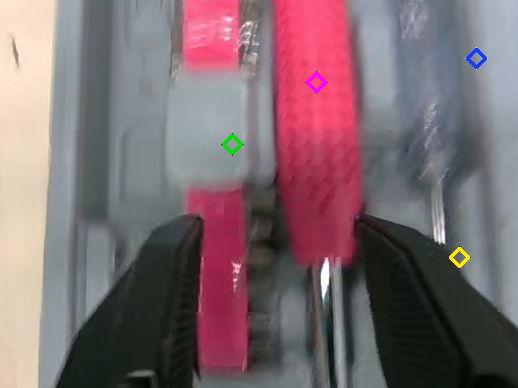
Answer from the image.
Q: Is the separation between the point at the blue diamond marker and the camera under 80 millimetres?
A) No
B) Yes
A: A
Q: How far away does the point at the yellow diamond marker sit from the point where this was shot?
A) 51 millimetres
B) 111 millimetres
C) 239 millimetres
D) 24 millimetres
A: B
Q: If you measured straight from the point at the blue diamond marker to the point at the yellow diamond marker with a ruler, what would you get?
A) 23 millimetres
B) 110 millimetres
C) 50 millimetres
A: C
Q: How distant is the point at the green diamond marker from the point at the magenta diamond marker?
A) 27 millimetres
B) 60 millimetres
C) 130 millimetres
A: A
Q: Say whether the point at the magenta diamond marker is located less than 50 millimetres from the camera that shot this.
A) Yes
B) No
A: B
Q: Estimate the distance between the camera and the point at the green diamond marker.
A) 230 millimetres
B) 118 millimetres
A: B
